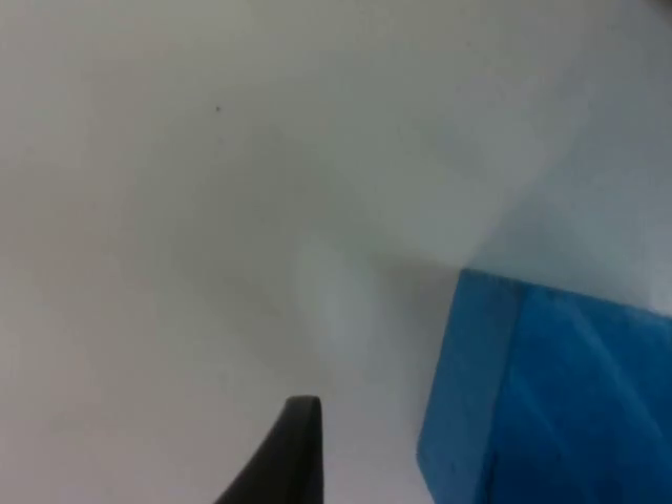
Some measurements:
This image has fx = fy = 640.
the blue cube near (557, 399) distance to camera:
115mm.
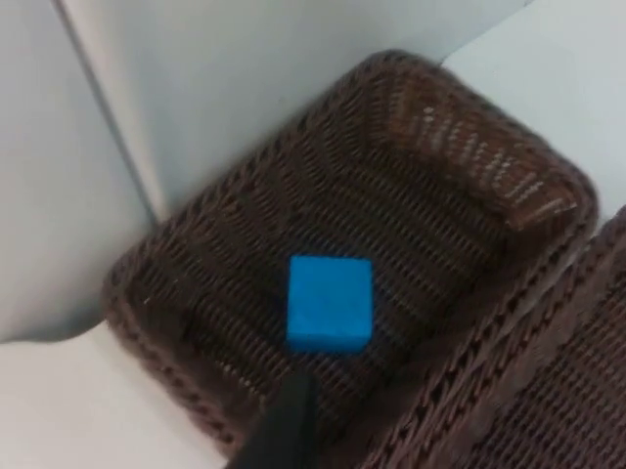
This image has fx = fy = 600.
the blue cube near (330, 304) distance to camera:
352mm.
